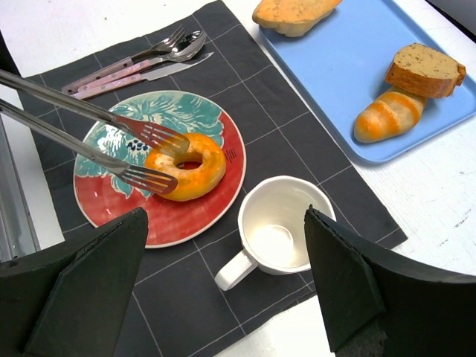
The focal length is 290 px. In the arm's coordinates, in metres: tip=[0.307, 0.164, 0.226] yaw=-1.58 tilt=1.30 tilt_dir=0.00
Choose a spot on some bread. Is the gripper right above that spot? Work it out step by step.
Bread: at (420, 70)
Going straight down, the gripper lands at: (232, 254)
Gap right in the image ≈ 0.234 m
Gap up in the image ≈ 0.235 m
Image right, in the arm's axes = (cos(yaw), sin(yaw)) = (cos(-1.58), sin(-1.58)) = (-0.009, -1.000)
Image up, in the arm's axes = (-sin(yaw), cos(yaw)) = (1.000, -0.009)
Move = gap right × image right + gap up × image up = 0.234 × (-0.009, -1.000) + 0.235 × (1.000, -0.009) = (0.233, -0.236) m
Goal = tip + move = (0.307, 0.164) + (0.233, -0.236) = (0.540, -0.072) m
Distance to move = √(0.233² + (-0.236)²) = 0.332 m
Lined up (within 0.02 m)? 0.332 ≥ 0.02, so no
